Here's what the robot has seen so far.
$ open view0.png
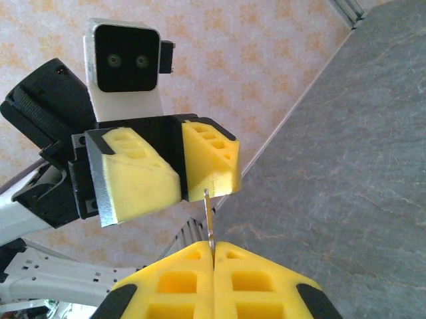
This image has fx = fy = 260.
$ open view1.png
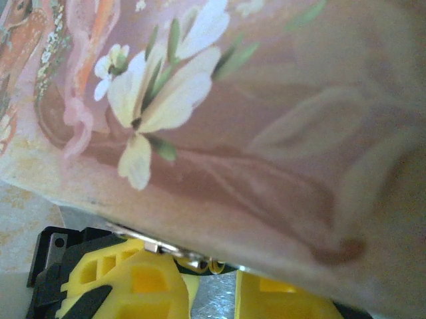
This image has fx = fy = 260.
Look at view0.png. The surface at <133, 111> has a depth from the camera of 186 mm.
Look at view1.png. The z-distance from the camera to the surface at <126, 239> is 130 mm.
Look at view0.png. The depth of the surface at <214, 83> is 683 mm.
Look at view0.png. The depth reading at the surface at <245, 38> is 667 mm.
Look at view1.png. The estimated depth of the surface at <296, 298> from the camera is 70 mm.
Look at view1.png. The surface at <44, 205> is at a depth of 582 mm.
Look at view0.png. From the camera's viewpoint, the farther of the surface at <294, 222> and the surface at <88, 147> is the surface at <294, 222>.
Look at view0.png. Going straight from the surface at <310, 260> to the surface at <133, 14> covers 620 mm.
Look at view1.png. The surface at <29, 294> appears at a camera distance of 141 mm.
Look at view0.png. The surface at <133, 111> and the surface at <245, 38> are 570 mm apart.
